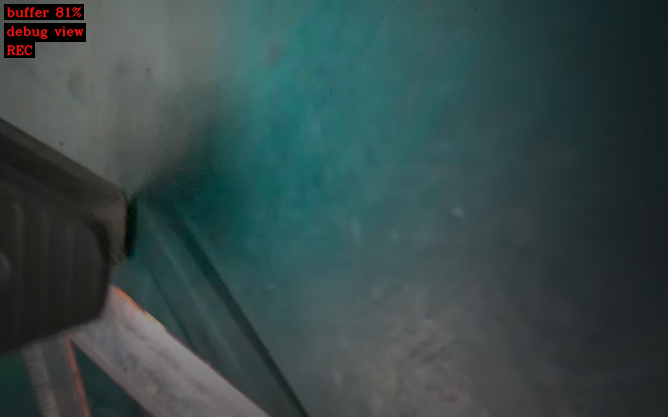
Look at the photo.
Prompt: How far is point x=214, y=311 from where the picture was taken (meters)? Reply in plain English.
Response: Point x=214, y=311 sits 0.103 metres from the camera.

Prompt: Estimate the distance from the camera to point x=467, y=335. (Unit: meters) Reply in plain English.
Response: From the lens, point x=467, y=335 is about 0.076 metres away.

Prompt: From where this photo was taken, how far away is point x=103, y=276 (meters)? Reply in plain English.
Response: The photo places point x=103, y=276 at a depth of 0.079 metres.

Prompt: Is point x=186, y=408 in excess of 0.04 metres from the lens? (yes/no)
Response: yes

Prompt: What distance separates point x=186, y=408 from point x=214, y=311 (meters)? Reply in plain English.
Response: The Euclidean distance from point x=186, y=408 to point x=214, y=311 measures 0.019 metres.

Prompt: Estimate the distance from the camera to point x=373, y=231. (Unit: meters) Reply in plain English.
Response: In camera coordinates, point x=373, y=231 has a depth of 0.086 metres.

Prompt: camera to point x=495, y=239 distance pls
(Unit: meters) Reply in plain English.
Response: Point x=495, y=239 is at a depth of 0.076 metres.

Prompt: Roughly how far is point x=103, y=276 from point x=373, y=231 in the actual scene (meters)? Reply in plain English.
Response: A straight line from point x=103, y=276 to point x=373, y=231 would be 0.039 metres long.

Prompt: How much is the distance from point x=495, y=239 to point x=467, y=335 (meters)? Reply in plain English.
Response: The vector from point x=495, y=239 to point x=467, y=335 has a length of 0.011 metres.

